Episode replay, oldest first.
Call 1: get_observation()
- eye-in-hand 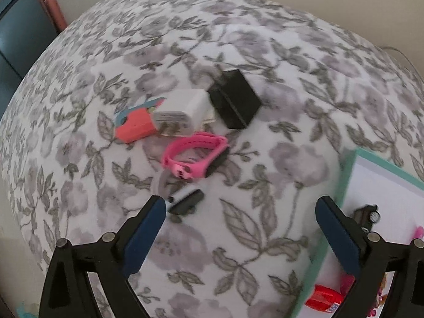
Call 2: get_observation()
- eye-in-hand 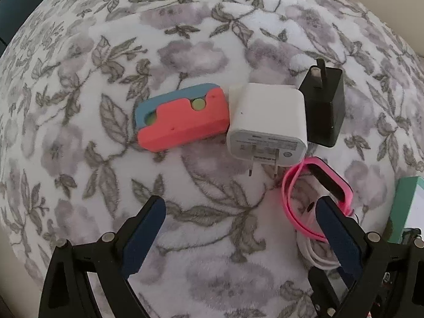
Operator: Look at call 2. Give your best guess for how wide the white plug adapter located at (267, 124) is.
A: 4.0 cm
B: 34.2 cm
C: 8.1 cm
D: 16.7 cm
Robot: A
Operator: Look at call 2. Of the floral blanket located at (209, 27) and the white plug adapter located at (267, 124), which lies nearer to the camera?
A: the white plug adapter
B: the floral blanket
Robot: A
